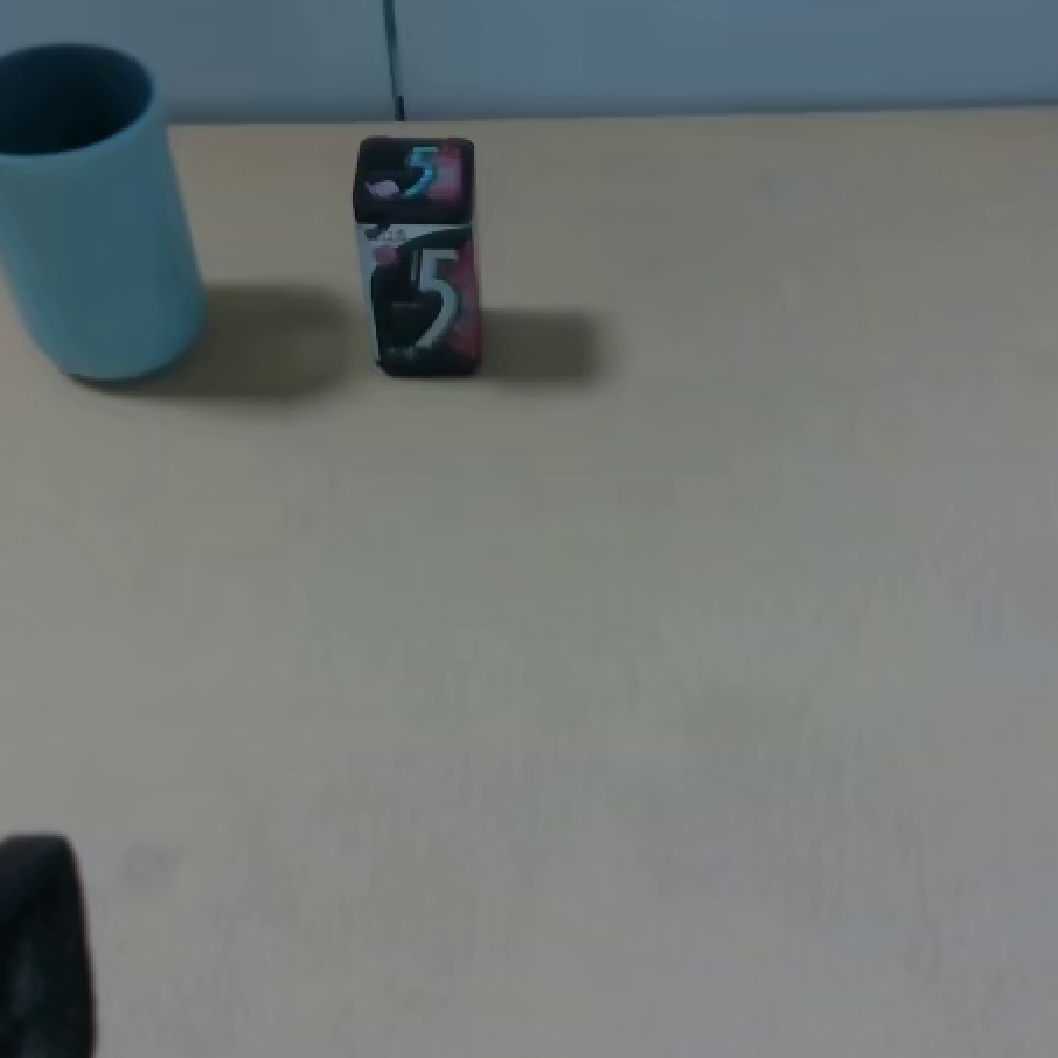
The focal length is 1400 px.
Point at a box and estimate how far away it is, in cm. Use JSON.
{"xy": [416, 255], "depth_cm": 50.6}
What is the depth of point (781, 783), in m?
0.432
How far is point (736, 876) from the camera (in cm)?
41.2
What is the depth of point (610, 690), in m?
0.455
